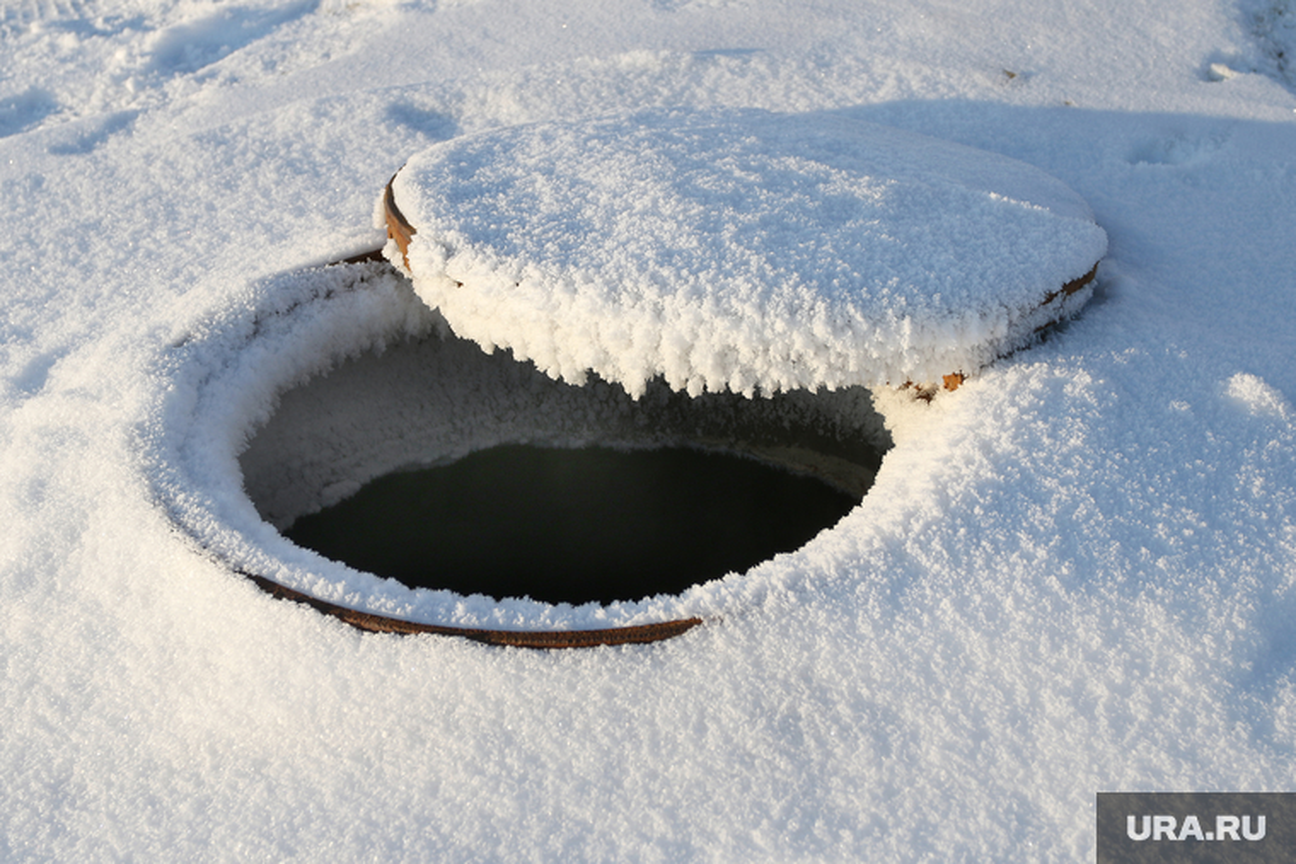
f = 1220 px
What's the camera depth reading for the rusty metal rim at (478, 633)?
1. 102.9 cm 2. 222.3 cm
1
